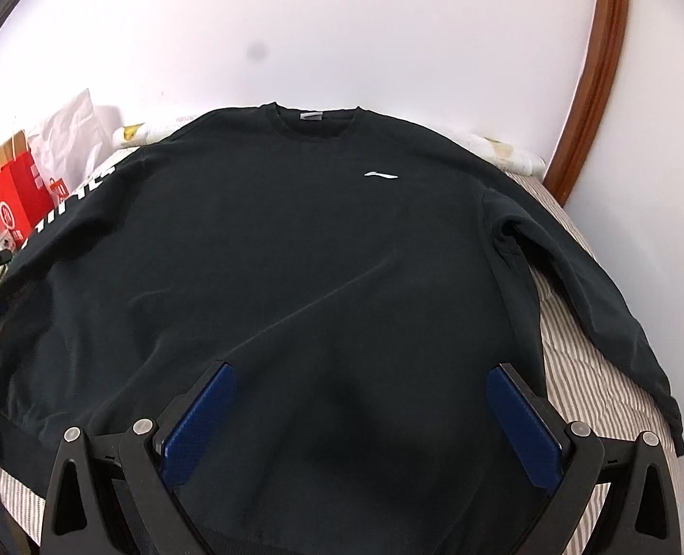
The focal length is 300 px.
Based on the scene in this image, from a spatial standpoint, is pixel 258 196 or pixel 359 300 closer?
pixel 359 300

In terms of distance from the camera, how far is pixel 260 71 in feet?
1.380

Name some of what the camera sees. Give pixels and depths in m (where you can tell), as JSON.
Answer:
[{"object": "white wall", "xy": [356, 25]}, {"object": "striped cover", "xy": [591, 375]}, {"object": "black sweatshirt", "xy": [308, 265], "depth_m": 0.272}]

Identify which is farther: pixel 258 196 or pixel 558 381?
pixel 258 196

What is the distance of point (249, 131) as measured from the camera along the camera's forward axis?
1.429 feet

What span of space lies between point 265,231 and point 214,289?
86mm

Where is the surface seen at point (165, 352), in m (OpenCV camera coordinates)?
(-0.130, 0.054, 0.184)

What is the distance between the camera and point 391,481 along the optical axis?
0.140m

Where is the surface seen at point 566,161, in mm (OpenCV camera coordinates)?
(471, -253, 461)

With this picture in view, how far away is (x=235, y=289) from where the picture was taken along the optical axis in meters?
0.247

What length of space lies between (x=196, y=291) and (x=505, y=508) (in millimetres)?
290

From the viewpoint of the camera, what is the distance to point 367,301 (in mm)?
235

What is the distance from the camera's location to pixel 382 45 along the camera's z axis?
0.382m

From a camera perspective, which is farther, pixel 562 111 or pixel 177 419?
pixel 562 111

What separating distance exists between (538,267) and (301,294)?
250mm

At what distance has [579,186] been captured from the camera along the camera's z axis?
45.8 cm

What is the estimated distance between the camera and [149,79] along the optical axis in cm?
40.3

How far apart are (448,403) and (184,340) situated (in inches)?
7.68
